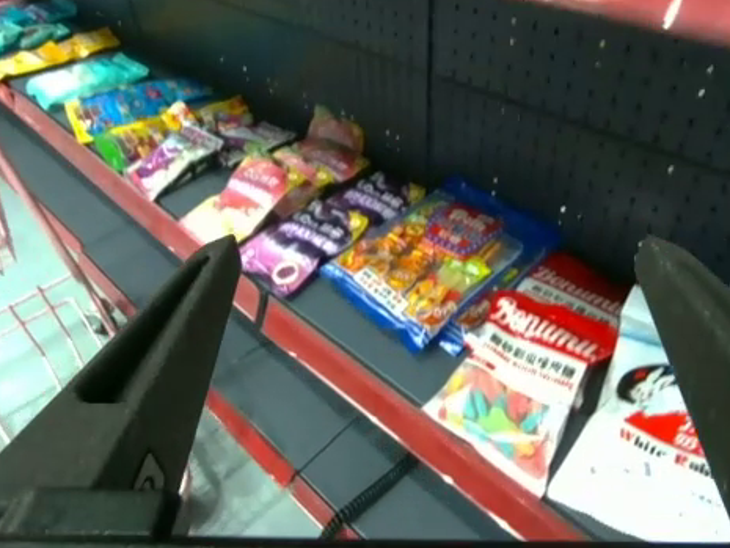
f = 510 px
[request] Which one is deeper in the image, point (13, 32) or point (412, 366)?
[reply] point (13, 32)
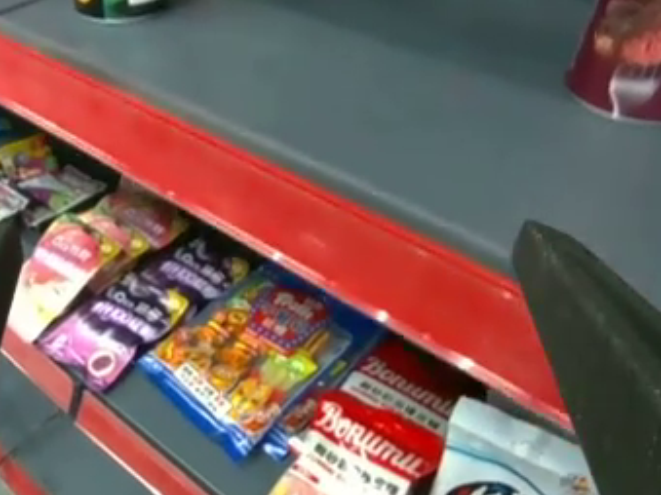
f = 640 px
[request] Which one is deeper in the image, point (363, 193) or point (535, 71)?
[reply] point (535, 71)
